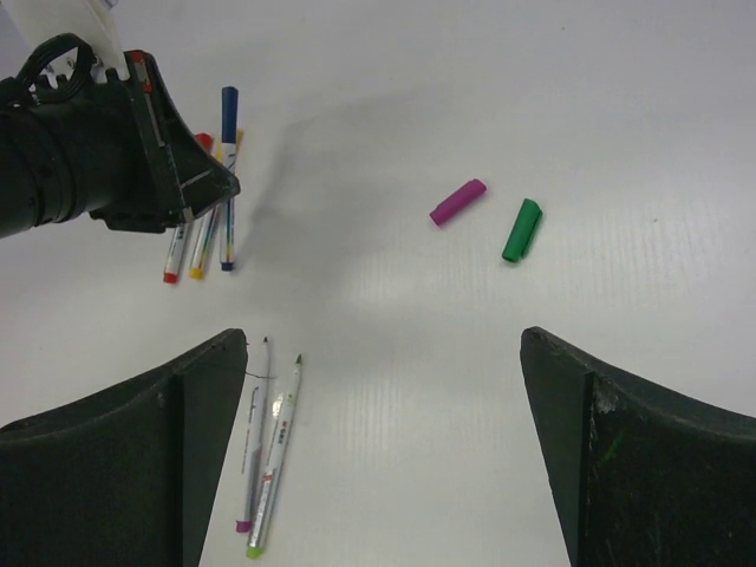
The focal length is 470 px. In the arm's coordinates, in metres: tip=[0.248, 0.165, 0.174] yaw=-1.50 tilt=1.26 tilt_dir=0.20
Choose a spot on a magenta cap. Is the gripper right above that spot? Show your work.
Magenta cap: at (474, 188)
Spot straight below the gripper: (475, 394)
Error right in the image: about 0.011 m
Error up in the image: about 0.136 m
Image right, in the arm's axes = (cos(yaw), sin(yaw)) = (cos(-1.50), sin(-1.50)) = (0.071, -0.997)
Image up, in the arm's axes = (-sin(yaw), cos(yaw)) = (0.997, 0.071)
Move = error right * image right + error up * image up = 0.011 * (0.071, -0.997) + 0.136 * (0.997, 0.071) = (0.136, -0.001) m
Target = tip + move = (0.248, 0.165) + (0.136, -0.001) = (0.384, 0.164) m
Distance to move = sqrt(0.136^2 + (-0.001)^2) = 0.136 m
Lined up (within 0.02 m)? 0.136 >= 0.02, so no
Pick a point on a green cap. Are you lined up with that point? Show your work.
Green cap: at (528, 217)
Spot straight below the gripper: (475, 394)
Error right in the image: about 0.044 m
Error up in the image: about 0.108 m
Image right, in the arm's axes = (cos(yaw), sin(yaw)) = (cos(-1.50), sin(-1.50)) = (0.071, -0.997)
Image up, in the arm's axes = (-sin(yaw), cos(yaw)) = (0.997, 0.071)
Move = error right * image right + error up * image up = 0.044 * (0.071, -0.997) + 0.108 * (0.997, 0.071) = (0.111, -0.036) m
Target = tip + move = (0.248, 0.165) + (0.111, -0.036) = (0.359, 0.129) m
Distance to move = sqrt(0.111^2 + (-0.036)^2) = 0.117 m
Lined up (within 0.02 m)? 0.117 >= 0.02, so no
